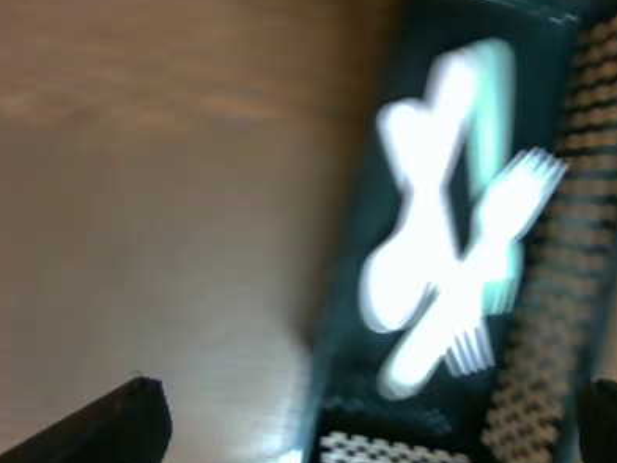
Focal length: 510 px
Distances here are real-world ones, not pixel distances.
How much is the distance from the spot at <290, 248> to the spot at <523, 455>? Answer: Just about 0.164 meters.
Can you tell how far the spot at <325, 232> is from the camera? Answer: It's about 0.295 meters away.
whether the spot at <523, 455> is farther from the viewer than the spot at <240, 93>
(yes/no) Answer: no
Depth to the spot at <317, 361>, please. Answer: The spot at <317, 361> sits about 0.301 meters away.
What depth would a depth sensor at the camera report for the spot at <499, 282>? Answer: I'd say 0.294 meters.
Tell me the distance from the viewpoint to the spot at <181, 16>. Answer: The camera is 0.283 meters from the spot at <181, 16>.
